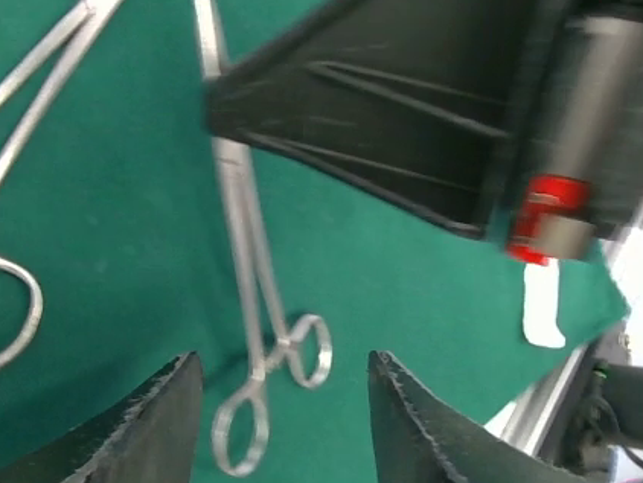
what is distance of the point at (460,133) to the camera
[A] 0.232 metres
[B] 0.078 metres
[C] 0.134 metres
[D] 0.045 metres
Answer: C
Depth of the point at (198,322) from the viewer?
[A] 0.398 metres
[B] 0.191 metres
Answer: B
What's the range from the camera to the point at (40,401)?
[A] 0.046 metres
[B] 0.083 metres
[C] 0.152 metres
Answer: C
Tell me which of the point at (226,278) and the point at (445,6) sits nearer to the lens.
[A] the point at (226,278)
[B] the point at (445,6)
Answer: B
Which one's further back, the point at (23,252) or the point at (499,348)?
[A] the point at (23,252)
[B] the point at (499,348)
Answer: B
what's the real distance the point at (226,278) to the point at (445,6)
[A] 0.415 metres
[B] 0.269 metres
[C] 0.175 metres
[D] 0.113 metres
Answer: D
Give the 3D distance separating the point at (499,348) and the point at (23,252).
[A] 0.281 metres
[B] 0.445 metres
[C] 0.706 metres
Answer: A
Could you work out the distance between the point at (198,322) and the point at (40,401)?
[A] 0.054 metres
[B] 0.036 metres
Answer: A
